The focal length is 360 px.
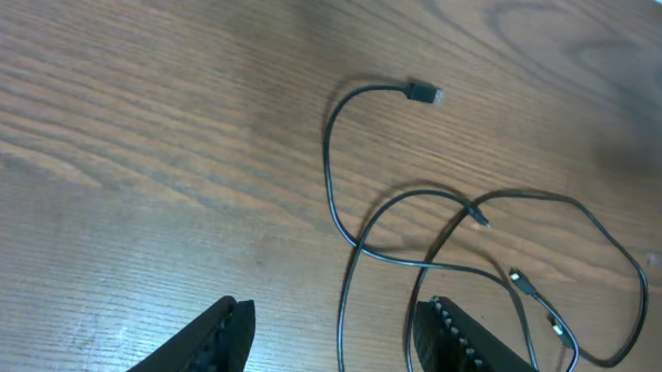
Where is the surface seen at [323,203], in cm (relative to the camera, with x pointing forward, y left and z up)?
(30.4, 0.6, -1.5)

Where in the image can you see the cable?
(360,248)

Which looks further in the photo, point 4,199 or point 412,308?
point 412,308

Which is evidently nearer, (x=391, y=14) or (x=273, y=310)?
(x=273, y=310)

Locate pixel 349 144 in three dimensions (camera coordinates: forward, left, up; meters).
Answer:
(0.313, -0.016, 0.035)

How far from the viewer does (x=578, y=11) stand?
0.394m

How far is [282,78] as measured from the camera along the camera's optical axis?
30.1 cm

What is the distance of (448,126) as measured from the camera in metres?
0.341

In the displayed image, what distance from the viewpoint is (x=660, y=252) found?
1.340 feet

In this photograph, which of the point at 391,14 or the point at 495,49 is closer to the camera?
the point at 391,14

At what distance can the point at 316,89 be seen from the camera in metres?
0.308

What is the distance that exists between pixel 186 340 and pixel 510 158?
0.362 m

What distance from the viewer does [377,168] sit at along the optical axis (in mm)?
319

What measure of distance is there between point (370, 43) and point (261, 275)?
0.222 m

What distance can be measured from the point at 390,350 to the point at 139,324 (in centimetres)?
20.3

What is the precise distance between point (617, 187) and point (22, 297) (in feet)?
1.825

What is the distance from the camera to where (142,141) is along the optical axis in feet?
0.884

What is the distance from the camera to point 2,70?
0.249m
